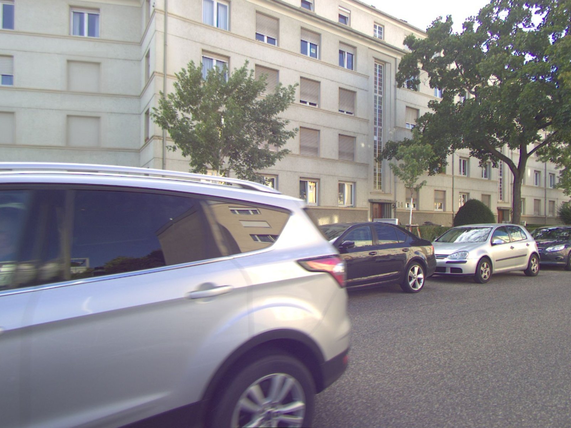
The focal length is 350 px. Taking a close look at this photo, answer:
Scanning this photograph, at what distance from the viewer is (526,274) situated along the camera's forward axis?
985 cm

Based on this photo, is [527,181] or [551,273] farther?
[527,181]

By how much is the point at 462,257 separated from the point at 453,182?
2489cm

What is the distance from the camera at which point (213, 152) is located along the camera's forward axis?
1047cm

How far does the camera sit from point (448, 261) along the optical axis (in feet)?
28.6

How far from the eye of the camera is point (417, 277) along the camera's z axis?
24.7 ft

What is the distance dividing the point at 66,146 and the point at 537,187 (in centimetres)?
4527

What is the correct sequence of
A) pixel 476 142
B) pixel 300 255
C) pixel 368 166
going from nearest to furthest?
pixel 300 255, pixel 476 142, pixel 368 166

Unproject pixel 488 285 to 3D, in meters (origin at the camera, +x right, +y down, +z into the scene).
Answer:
(4.39, 1.49, 7.72)

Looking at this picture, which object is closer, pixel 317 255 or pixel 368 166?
pixel 317 255

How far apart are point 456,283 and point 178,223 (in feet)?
25.9

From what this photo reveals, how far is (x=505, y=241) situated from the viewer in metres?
9.65

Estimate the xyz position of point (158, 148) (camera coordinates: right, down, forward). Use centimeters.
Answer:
(-622, -310, 1707)

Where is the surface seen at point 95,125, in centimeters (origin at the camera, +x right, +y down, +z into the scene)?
(-1088, -487, 1981)

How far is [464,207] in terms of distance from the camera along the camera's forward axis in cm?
2388

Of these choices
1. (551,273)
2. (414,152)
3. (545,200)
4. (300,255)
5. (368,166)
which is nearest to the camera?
(300,255)

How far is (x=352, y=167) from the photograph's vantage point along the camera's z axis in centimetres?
2426

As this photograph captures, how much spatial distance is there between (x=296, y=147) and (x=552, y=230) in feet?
43.4

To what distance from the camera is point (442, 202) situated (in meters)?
30.2

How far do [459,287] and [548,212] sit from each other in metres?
42.9

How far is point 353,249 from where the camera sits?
2481 mm

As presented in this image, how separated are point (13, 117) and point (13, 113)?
22cm

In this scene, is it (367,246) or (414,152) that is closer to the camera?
(367,246)
